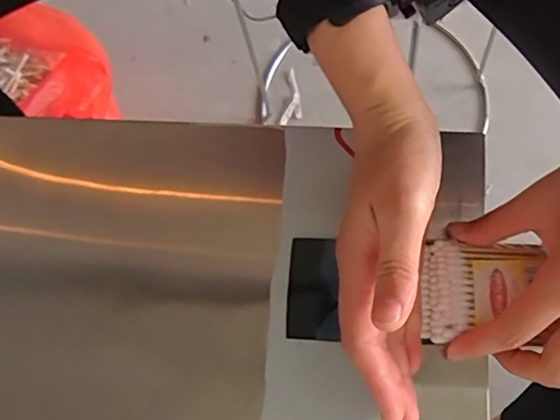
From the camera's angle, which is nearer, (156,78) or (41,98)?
(41,98)

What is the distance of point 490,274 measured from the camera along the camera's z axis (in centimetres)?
28.9

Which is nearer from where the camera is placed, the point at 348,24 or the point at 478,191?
the point at 348,24

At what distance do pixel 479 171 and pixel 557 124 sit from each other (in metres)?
0.626

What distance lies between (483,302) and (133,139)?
24.4cm

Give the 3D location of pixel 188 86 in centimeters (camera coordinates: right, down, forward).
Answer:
(-14.2, -19.7, 94.3)

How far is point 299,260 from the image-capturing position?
1.063 ft

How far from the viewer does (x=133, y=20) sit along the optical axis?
3.142 ft

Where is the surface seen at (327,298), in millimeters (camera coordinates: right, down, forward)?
(28, 52, 314)

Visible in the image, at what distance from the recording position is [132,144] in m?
0.377

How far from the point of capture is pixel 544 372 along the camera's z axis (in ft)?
0.837

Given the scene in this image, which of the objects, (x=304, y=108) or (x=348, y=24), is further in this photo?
(x=304, y=108)

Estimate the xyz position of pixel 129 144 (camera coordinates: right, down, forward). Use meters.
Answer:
(-0.095, -0.041, 0.377)

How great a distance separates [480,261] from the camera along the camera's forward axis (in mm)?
294

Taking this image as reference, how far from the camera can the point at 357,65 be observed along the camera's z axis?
10.77 inches

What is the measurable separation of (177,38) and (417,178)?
802 millimetres

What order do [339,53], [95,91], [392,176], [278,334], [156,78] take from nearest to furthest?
[392,176], [339,53], [278,334], [95,91], [156,78]

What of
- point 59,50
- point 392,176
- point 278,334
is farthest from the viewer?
point 59,50

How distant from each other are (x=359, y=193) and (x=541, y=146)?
0.720m

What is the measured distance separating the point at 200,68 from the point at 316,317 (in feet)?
2.368

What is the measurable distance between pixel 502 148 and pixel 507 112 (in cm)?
6.0

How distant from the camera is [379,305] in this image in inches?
9.33

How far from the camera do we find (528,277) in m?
0.284
